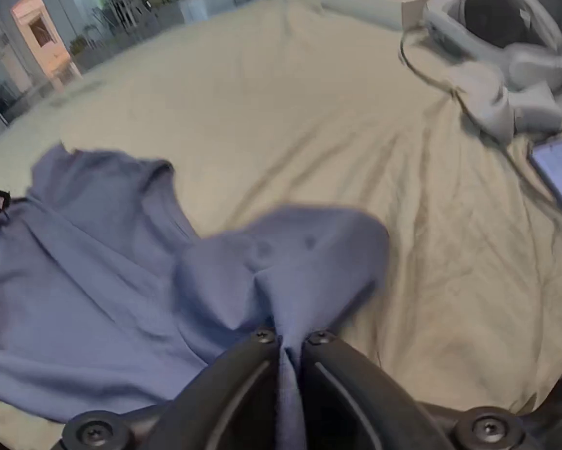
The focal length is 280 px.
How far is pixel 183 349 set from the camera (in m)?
0.169

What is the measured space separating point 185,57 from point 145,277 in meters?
0.518

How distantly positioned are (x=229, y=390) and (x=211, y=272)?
0.104m

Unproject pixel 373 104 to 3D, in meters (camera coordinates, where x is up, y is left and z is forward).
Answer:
(0.137, -0.106, 0.284)

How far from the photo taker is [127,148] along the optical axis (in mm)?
343

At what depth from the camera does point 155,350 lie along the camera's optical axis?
173 mm

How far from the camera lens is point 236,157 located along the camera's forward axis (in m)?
0.278

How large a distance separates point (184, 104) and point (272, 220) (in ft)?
0.933

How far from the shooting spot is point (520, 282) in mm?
149

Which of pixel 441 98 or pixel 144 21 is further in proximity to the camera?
pixel 144 21

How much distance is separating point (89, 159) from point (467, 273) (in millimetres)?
468

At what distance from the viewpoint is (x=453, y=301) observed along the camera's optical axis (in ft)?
0.520

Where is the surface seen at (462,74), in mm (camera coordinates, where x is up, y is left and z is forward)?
(200, -246, 283)

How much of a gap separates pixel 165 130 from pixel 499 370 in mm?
428

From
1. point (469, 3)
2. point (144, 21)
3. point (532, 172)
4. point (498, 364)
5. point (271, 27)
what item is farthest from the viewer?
point (144, 21)

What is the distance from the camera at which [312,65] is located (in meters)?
0.361

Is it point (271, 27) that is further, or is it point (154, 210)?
point (271, 27)

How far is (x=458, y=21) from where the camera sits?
27.9 cm

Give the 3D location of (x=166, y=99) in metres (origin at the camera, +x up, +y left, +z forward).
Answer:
(0.204, 0.192, 0.401)

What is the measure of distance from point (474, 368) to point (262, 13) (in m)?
0.834

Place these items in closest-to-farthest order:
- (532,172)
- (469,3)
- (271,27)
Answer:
(532,172) → (469,3) → (271,27)

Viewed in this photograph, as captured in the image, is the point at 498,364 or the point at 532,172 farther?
the point at 532,172

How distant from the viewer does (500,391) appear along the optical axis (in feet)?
0.385
